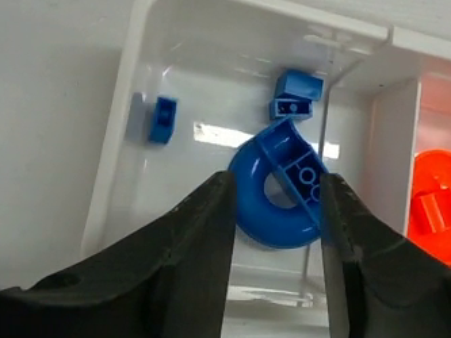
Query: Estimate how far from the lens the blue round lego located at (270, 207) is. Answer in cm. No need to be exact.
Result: 21 cm
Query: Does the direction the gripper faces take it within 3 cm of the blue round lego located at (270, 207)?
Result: no
